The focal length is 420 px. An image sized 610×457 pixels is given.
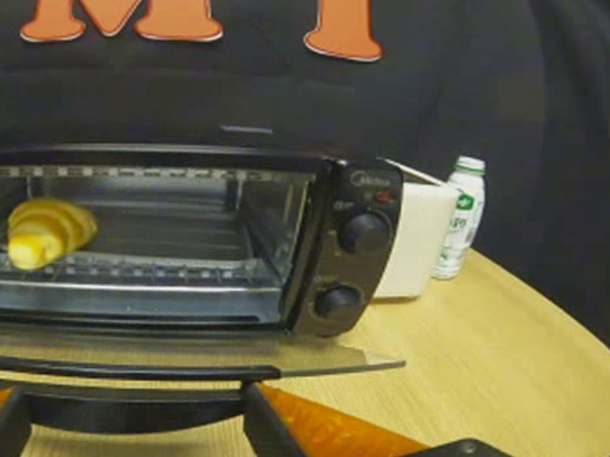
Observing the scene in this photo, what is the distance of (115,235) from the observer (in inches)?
14.50

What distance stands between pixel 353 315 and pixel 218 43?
66.2 centimetres

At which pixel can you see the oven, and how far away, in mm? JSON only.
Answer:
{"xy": [152, 240], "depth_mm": 374}

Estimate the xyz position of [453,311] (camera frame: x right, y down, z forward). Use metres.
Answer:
(0.193, 0.109, 0.487)

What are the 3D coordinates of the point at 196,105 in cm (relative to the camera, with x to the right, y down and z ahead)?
(-19.9, -28.1, 78.1)

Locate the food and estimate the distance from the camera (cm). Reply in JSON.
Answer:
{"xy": [48, 231], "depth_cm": 27.4}

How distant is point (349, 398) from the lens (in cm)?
31.0

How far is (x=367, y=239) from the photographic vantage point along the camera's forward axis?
309 millimetres

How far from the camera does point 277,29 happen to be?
76.7 centimetres

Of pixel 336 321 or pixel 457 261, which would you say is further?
pixel 457 261

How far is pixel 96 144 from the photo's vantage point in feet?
0.83

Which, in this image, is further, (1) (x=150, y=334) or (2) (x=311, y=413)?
(1) (x=150, y=334)

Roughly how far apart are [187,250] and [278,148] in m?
0.14

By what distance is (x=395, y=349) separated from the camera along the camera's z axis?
0.39 meters

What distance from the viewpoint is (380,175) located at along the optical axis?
0.30m

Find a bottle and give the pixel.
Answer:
(460, 217)

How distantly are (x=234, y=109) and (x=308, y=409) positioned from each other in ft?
2.52

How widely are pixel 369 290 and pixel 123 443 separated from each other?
229 mm

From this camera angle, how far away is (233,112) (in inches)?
31.85

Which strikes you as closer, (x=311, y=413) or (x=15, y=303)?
(x=311, y=413)
